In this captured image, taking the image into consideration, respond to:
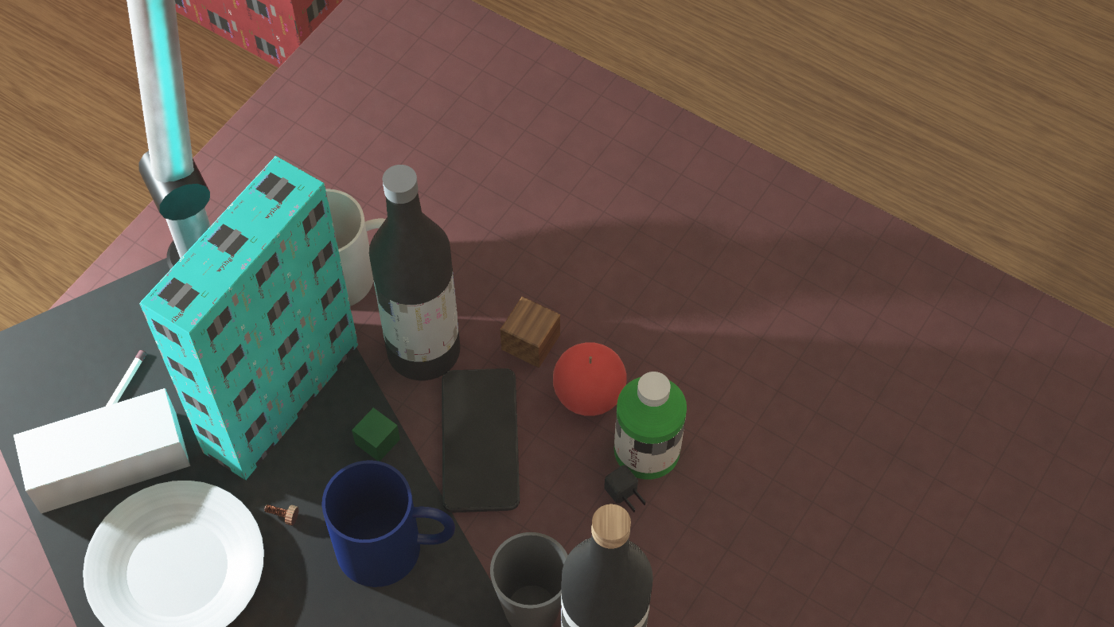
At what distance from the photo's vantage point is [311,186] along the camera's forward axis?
1.427m

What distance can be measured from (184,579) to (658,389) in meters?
0.485

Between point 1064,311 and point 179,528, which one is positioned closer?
point 179,528

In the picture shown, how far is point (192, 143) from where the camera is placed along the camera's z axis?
2.857 meters

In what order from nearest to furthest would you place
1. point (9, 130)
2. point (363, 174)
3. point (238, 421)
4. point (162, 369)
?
point (238, 421) < point (162, 369) < point (363, 174) < point (9, 130)

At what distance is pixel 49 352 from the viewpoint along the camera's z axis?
5.492ft

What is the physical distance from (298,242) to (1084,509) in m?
0.800

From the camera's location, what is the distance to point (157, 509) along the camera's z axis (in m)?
1.572

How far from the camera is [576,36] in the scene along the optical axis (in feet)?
9.785

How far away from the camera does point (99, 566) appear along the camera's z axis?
153.7 cm

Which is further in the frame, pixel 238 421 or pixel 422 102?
pixel 422 102

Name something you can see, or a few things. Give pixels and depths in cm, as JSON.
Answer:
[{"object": "cube", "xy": [375, 434], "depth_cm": 159.1}]

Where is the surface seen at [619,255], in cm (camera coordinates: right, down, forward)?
(6.7, -6.2, 173.6)

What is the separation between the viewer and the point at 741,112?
289.4 cm

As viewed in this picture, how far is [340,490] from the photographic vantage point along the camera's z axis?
150.9cm

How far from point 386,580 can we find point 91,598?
0.898 ft

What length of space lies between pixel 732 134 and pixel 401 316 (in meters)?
0.481

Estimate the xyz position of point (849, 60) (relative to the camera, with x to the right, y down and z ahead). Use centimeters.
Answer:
(53.2, -45.9, 295.5)
